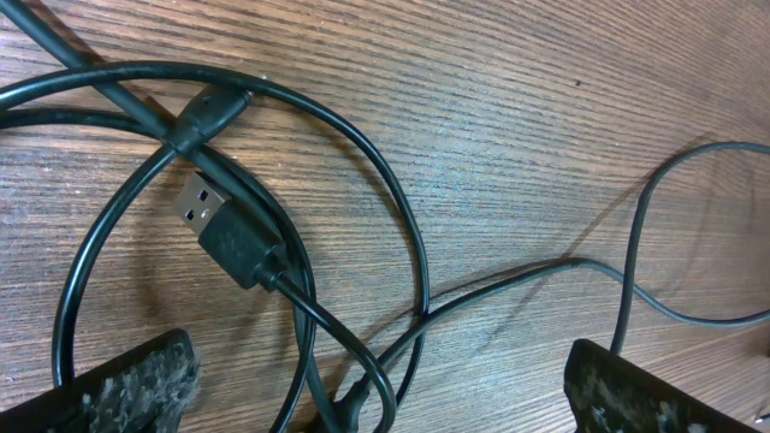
(1) Whether the USB plug located at <197, 207> is to the gripper's right.
Solution: No
(2) How far is it, along the gripper's heading, from the fingertips to the USB plug located at <197, 207> (centimetres)? No need to be exact. Use a full sentence.
Solution: The forward distance from the fingertips along the gripper's pointing direction to the USB plug located at <197, 207> is 2 cm.
(3) Do the fingers need to come up or go down in the wrist cam's view to aim at the USB plug located at <197, 207>? Use a full sentence.
Solution: Judging by the wrist camera, the tool tip reaches alignment with the USB plug located at <197, 207> by moving up.
